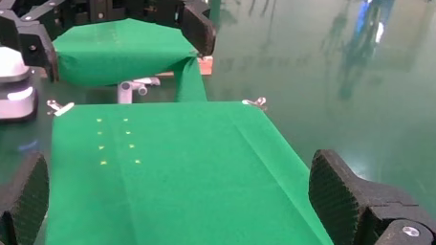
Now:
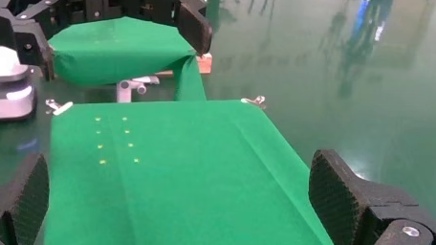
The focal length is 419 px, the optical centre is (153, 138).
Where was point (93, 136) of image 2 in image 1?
[94, 137]
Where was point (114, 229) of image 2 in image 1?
[115, 230]
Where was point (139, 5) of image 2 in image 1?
[142, 7]
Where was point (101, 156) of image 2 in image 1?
[102, 157]
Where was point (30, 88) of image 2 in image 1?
[31, 89]
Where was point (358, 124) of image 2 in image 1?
[358, 126]
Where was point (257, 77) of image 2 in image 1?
[258, 78]
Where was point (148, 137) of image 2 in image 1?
[149, 138]
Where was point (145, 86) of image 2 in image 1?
[146, 87]
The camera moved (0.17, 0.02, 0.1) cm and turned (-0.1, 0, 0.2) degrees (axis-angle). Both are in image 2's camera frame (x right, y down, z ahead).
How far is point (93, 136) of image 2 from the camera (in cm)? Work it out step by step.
In image 1: (94, 137)
Lens distortion: small
Without the rotation = (94, 137) rotated by (0.1, 0, -0.2) degrees = (94, 136)
Disparity in x = 94 - 93 = 1 px, too small to triangulate
Depth by eye ≈ 98.4 cm
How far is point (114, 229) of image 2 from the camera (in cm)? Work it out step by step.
In image 1: (115, 230)
Lens distortion: small
Without the rotation = (115, 230) rotated by (0.1, 0, -0.2) degrees = (115, 229)
Disparity in x = 115 - 114 = 1 px, too small to triangulate
Depth by eye ≈ 73.4 cm
